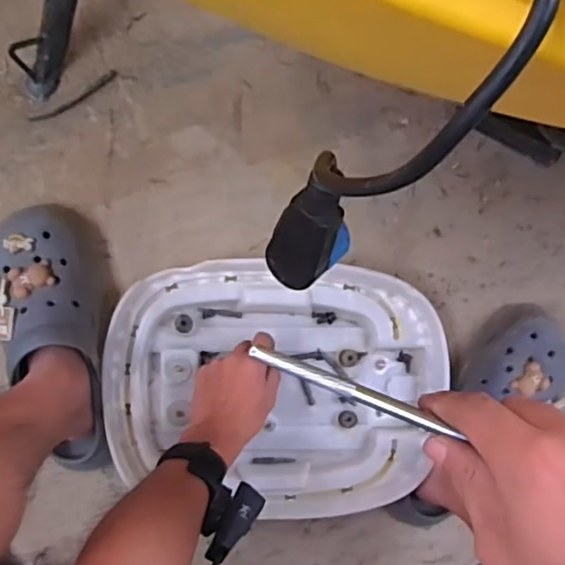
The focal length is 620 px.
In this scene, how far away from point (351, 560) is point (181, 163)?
1.591 ft

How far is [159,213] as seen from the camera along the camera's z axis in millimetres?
695

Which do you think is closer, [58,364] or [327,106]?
[58,364]

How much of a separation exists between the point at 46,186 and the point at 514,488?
60.4 cm

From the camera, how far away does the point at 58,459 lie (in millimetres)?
625

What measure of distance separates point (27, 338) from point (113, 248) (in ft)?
0.46

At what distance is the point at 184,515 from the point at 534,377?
15.71 inches

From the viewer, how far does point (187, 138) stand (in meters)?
0.70

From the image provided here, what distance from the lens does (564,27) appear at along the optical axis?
6.66 inches

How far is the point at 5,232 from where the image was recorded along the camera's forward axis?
24.48 inches

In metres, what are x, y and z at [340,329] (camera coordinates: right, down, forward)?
(0.065, 0.056, 0.687)

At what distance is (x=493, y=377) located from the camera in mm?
636

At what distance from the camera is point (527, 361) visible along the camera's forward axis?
2.120 feet

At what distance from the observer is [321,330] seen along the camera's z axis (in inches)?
26.99

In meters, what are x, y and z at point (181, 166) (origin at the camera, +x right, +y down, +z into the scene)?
(-0.109, -0.119, 0.700)

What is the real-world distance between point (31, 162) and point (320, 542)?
20.59 inches

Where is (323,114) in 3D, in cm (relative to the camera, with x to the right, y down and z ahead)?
(4.4, -17.2, 70.1)

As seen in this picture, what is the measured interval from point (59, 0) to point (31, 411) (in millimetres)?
389

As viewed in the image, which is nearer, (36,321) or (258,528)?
(36,321)

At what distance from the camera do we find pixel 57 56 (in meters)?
0.68

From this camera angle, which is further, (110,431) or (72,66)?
(72,66)
